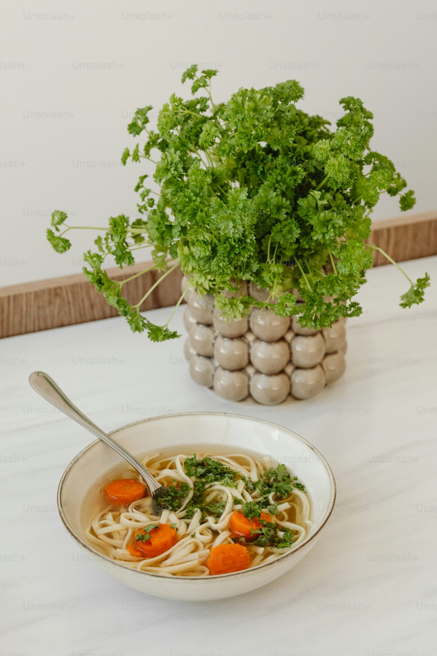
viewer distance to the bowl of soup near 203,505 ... 28.1 in
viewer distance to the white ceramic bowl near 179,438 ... 30.0 in
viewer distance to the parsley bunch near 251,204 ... 28.3 in
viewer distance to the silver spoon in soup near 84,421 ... 29.4 in
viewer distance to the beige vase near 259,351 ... 32.1 in
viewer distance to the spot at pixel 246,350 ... 32.3 in
